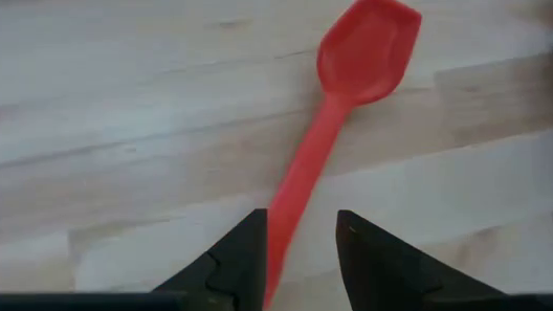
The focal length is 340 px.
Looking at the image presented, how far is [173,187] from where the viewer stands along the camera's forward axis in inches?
6.22

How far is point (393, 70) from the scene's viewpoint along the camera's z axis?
0.502 feet

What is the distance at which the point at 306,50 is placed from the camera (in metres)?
0.177

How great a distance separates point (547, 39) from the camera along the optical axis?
19.9 centimetres

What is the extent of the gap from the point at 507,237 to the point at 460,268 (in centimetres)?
3.2

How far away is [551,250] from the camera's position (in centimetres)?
18.0

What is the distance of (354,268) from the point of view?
3.43 inches

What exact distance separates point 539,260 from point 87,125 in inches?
9.44

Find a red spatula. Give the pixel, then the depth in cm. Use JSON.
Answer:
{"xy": [338, 101], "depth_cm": 15.5}

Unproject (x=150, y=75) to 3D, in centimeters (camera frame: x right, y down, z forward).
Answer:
(-6.2, -3.9, 16.4)

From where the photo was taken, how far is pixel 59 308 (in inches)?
1.32

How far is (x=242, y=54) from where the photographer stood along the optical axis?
0.172 meters

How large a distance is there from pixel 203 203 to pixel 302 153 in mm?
52

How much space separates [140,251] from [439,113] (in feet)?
0.546

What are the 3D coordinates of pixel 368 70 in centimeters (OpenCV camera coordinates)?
(4.1, -3.8, 15.3)
